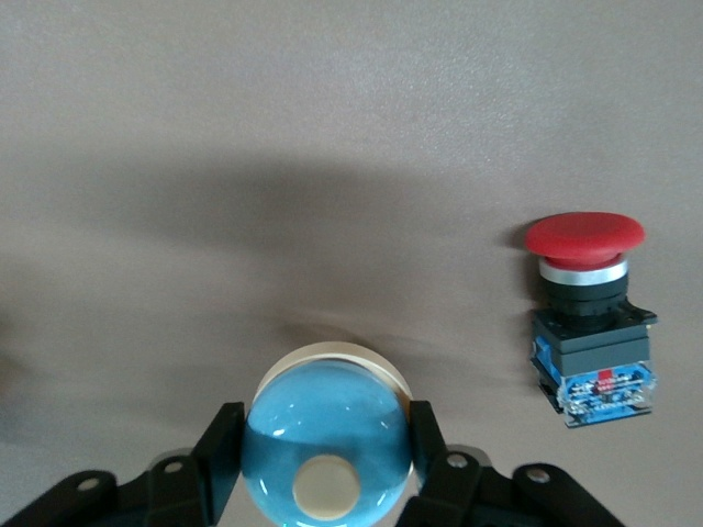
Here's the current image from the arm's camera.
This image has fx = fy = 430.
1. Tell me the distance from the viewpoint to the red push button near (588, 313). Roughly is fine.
About 15 cm
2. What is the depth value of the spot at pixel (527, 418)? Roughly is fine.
About 19 cm
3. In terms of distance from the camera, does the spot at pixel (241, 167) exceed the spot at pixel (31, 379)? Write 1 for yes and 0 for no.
0
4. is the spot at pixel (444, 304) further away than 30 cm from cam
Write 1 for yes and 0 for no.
0
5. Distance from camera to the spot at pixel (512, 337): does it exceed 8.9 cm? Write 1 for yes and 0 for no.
1
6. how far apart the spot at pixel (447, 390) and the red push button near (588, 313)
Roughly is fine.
About 7 cm
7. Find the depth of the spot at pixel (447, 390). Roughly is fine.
About 19 cm
